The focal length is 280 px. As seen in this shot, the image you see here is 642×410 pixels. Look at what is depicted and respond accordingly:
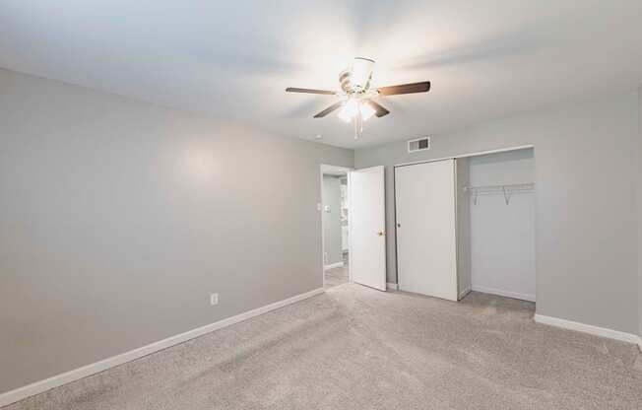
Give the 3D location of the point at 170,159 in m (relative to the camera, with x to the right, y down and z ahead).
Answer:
(-1.59, -0.48, 2.91)

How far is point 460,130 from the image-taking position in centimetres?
390

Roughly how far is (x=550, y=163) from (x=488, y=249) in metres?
1.70

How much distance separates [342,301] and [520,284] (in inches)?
105

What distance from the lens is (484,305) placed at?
3.87 meters

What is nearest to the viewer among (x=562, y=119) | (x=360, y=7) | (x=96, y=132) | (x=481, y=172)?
(x=360, y=7)

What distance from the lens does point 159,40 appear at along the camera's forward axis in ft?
5.88

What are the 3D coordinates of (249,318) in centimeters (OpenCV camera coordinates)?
(-91, 145, 352)

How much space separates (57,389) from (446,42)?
3.91 metres

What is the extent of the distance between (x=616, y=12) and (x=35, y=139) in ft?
13.3

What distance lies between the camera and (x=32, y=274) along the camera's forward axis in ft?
7.13

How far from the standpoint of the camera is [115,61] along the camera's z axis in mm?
2029

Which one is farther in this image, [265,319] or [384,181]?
[384,181]

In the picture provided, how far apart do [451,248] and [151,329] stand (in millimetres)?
3878

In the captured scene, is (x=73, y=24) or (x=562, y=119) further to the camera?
(x=562, y=119)

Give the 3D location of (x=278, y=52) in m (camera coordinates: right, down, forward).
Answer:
(-0.30, -1.07, 1.94)

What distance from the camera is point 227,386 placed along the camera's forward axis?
2.21 metres

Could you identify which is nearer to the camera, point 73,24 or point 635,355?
point 73,24

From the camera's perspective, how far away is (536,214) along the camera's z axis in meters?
3.27

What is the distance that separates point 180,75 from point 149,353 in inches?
103

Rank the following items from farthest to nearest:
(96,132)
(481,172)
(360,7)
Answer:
1. (481,172)
2. (96,132)
3. (360,7)

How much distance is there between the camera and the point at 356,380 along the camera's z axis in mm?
2246

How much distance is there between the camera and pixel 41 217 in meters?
2.22
